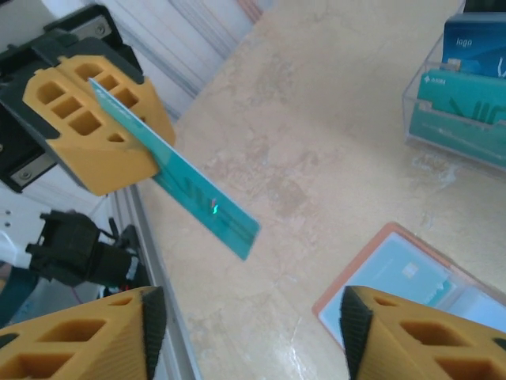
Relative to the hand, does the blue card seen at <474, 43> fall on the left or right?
right
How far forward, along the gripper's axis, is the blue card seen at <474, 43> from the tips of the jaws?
roughly 19.3 cm
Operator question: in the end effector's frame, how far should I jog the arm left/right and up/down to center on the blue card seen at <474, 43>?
16.7 cm to the right and 6.5 cm up
